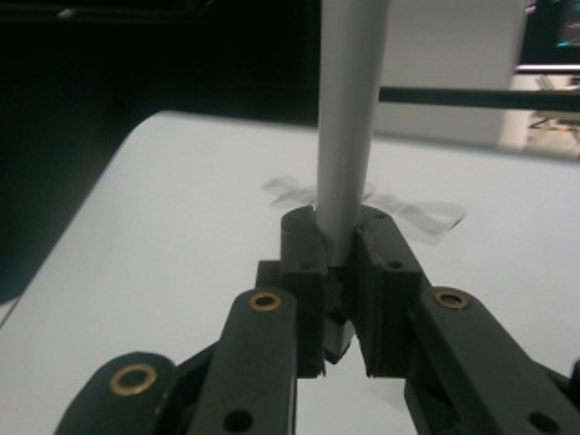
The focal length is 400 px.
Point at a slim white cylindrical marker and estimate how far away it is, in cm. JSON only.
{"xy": [354, 26], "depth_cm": 7.0}
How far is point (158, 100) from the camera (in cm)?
122.0
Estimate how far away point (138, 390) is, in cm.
5.4
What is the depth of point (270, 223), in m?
0.230
